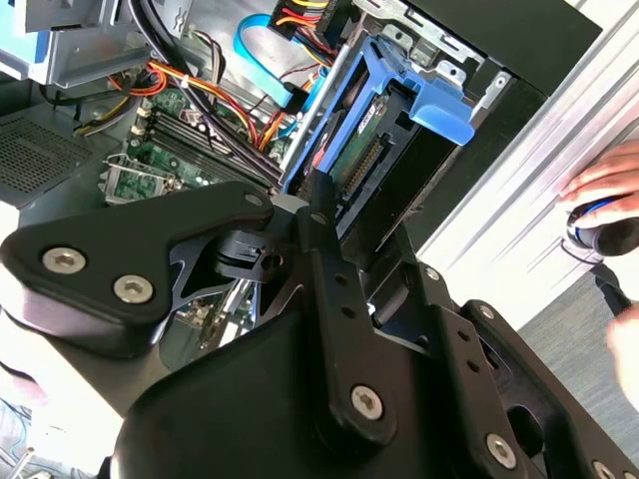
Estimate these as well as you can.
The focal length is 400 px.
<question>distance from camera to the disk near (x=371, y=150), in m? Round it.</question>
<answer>About 0.13 m</answer>
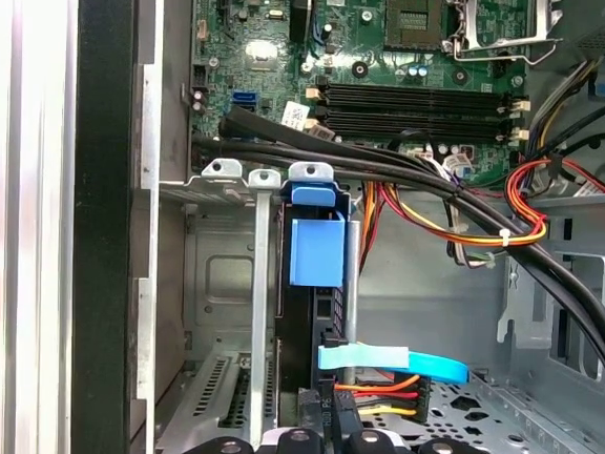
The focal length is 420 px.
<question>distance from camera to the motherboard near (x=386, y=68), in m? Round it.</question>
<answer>About 0.30 m</answer>
